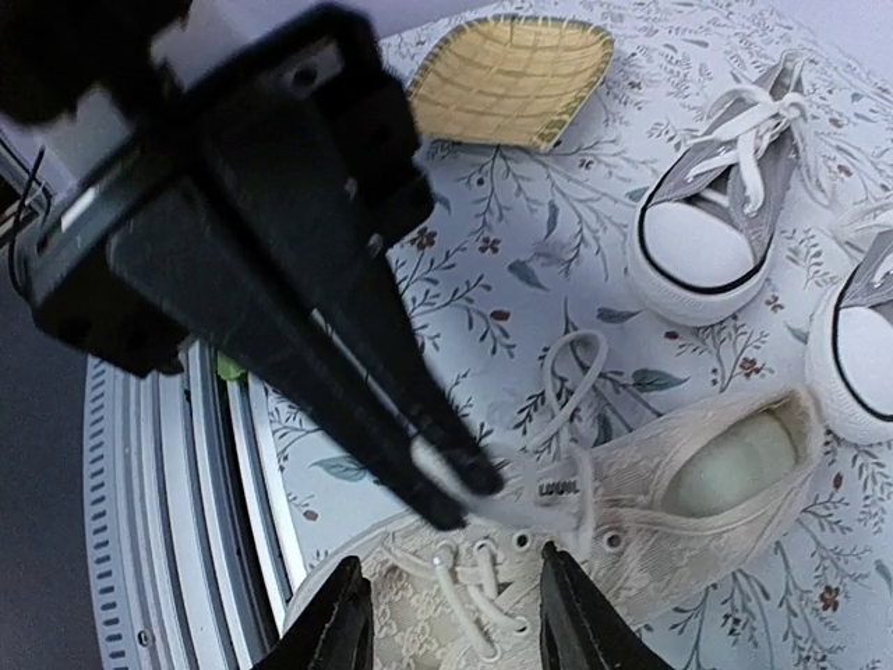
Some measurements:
Would the shoe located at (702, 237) get closer to the centre if the camera's view shifted right?
yes
If you were aiming the camera, would you swing it left or right to put the shoe dead centre?
right
